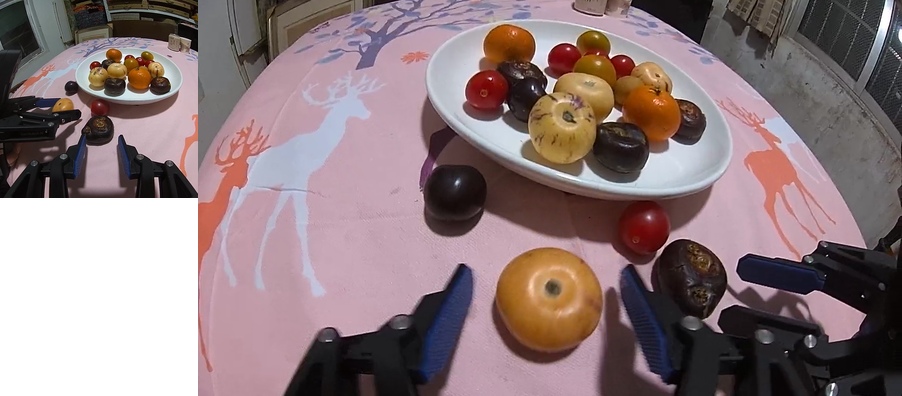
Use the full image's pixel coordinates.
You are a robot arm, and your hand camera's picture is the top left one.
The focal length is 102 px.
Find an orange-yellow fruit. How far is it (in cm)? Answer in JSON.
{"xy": [63, 104], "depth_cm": 16.1}
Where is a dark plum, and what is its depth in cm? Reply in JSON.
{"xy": [70, 86], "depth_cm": 21.8}
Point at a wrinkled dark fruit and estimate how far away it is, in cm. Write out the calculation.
Position in the image: (99, 128)
Opposite edges: (81, 130), (114, 130)
Apparent span = 114 - 81 = 33 px
Physical span ≈ 4.5 cm
Distance from the camera = focal length × physical span / apparent span = 102 × 4.5 / 33 = 13.9 cm
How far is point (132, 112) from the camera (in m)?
0.170
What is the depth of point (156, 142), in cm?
12.8
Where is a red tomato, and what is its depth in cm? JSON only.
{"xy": [99, 107], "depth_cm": 16.1}
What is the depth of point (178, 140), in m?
0.119
